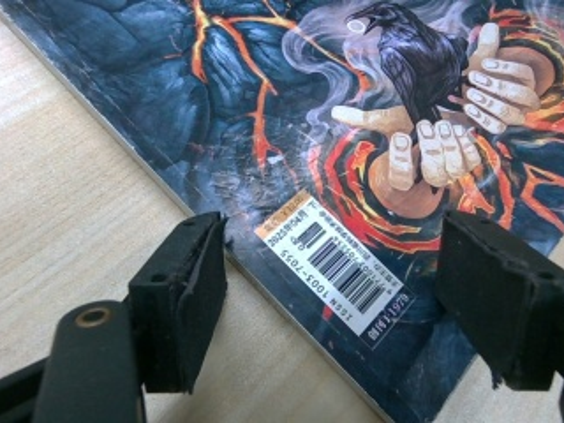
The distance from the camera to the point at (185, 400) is 9.5 centimetres.
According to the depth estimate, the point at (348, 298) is 9.9 centimetres from the camera.
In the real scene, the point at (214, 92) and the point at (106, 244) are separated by 5.7 centimetres, point to point.
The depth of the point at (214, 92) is 12.5 centimetres.
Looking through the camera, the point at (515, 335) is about 6.3 centimetres away.
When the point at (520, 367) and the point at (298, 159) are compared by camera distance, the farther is the point at (298, 159).
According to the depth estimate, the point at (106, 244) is 11.0 centimetres from the camera.
